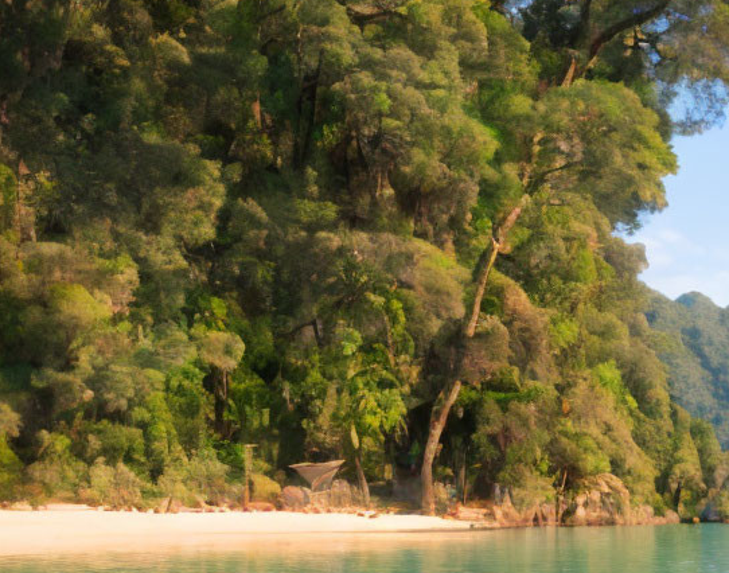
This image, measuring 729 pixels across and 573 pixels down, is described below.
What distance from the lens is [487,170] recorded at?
28.2 m

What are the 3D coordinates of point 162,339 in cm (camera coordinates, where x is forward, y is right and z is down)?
(2166, -425, 111)

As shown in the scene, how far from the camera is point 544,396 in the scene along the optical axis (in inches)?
1125

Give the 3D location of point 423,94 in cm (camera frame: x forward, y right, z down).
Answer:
(2523, 139, -459)

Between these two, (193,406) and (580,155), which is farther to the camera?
(580,155)

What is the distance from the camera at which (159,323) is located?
22659 mm

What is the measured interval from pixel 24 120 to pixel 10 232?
9.46 ft

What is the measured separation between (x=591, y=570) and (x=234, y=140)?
53.7 feet

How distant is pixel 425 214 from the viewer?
1171 inches

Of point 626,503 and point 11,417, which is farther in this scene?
point 626,503

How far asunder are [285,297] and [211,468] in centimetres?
554

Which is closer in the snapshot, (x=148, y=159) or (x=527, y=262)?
(x=148, y=159)

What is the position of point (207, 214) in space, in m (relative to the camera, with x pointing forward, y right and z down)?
(23.68, -3.58, -1.64)

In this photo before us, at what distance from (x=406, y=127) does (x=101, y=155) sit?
24.1ft

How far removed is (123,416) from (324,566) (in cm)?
861

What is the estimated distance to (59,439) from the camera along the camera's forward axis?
785 inches

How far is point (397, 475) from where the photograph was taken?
2765cm

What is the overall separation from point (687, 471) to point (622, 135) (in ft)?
55.9

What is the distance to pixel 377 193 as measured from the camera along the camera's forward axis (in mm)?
28553

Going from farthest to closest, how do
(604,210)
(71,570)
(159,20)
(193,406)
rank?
(604,210) > (159,20) > (193,406) > (71,570)

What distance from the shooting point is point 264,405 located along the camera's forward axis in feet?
81.7

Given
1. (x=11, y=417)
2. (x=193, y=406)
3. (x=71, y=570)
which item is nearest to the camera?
(x=71, y=570)

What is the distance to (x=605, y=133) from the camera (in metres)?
28.8
